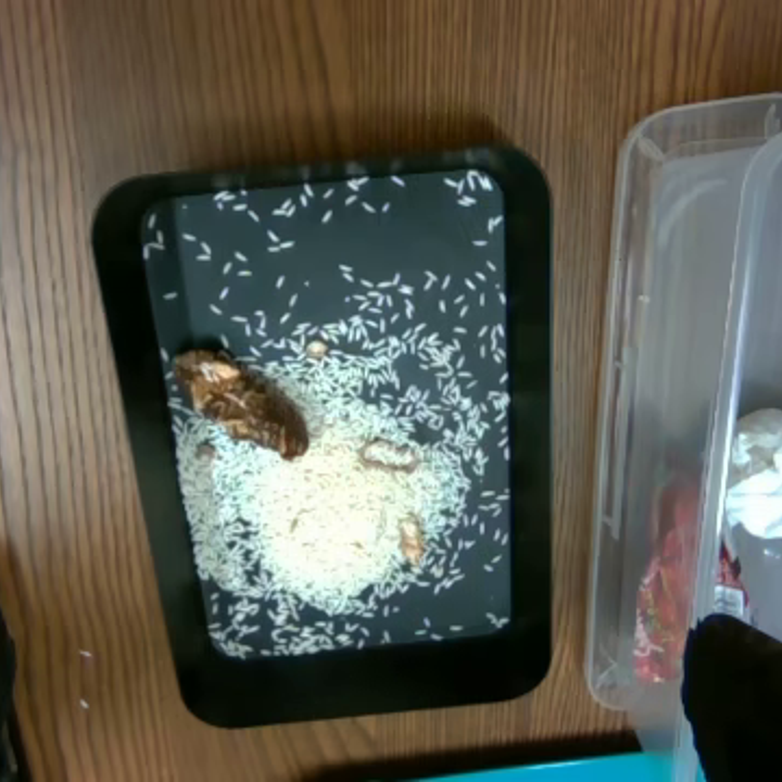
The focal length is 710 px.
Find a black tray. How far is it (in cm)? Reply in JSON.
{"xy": [487, 663], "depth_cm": 39.5}
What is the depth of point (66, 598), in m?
0.38
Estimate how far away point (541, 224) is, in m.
0.32
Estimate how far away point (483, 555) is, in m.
0.38
